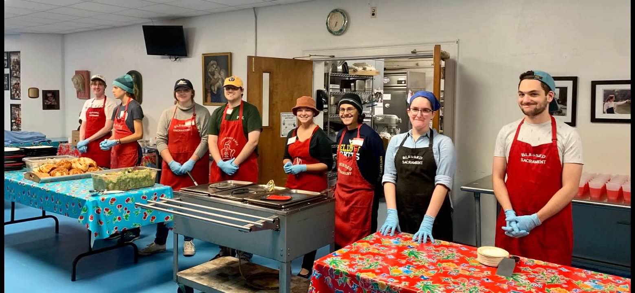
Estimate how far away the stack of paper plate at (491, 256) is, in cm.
202.7
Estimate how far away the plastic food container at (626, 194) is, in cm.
352.5
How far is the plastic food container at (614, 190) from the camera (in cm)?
355.3
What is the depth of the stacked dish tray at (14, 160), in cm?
453.9
